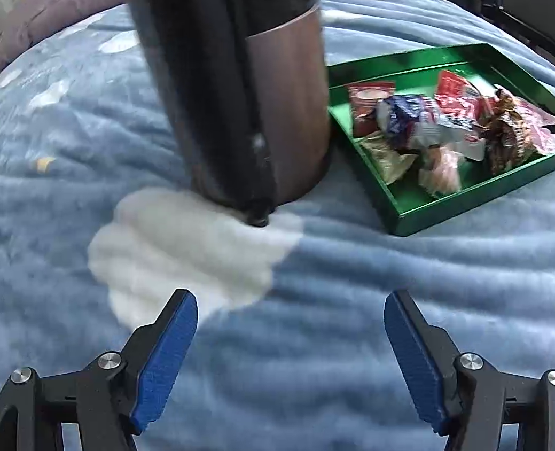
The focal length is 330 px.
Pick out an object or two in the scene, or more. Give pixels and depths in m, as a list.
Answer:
- snack packets [442,126]: 0.243 m

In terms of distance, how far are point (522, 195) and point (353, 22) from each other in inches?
15.68

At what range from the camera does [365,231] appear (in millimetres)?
246

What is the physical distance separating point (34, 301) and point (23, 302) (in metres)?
0.017

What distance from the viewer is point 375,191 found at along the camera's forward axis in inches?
9.97

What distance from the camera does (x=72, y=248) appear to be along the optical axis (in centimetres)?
27.2

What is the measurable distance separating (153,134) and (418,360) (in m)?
0.353

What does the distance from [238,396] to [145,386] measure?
13.9 centimetres

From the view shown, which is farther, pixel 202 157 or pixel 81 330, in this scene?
pixel 81 330

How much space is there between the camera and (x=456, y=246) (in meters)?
0.225

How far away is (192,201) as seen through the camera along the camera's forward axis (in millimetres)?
281

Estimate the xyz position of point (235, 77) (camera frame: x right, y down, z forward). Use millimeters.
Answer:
(-18, -63, 129)

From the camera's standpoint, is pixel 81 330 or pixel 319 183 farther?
pixel 319 183

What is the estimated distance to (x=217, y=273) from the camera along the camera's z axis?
242mm

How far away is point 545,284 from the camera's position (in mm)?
193

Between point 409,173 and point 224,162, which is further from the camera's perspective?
point 409,173

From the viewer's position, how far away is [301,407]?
17.9 cm

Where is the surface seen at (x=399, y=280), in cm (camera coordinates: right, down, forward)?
(8.5, 3.9, 21.7)
